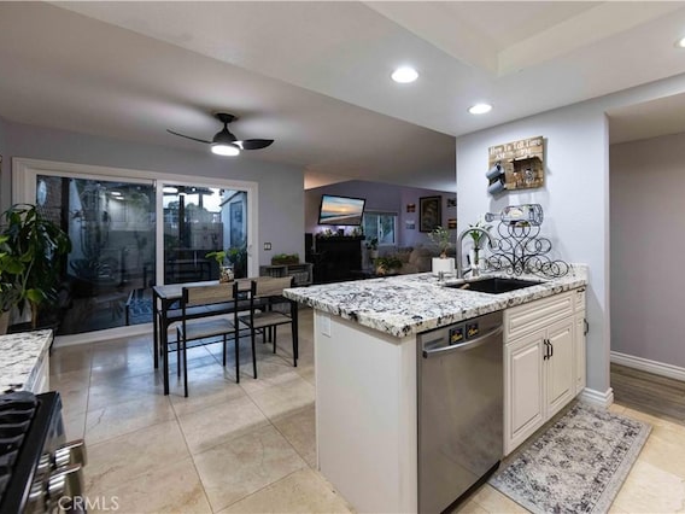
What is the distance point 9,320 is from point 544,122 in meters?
5.15

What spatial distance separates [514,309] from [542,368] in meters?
0.50

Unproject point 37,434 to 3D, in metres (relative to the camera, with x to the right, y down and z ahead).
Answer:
(-0.61, 0.36, 0.71)

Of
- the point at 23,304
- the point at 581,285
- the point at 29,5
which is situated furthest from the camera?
the point at 23,304

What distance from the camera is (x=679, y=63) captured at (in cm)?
184

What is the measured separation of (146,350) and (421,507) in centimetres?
348

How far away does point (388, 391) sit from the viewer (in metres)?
1.30

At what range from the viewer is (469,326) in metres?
1.45

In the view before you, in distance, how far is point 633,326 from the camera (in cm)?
298

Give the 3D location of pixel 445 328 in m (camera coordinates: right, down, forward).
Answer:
(0.43, 0.30, 1.37)

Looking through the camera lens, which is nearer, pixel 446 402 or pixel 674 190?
pixel 446 402

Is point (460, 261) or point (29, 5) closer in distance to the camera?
point (29, 5)

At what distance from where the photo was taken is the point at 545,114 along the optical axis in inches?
102

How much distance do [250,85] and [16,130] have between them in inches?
114

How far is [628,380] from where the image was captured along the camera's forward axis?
2.72m

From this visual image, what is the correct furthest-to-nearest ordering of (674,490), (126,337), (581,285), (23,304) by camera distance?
(126,337) → (23,304) → (581,285) → (674,490)

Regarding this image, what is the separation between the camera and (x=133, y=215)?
4.47 m

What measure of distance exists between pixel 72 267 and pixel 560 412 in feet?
16.9

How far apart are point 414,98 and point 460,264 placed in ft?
4.64

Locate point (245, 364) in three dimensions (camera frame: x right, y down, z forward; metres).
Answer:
(-0.93, 1.05, 3.32)

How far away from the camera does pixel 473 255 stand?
267cm

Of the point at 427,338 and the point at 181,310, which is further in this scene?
the point at 181,310

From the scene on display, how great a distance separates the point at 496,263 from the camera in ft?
9.60
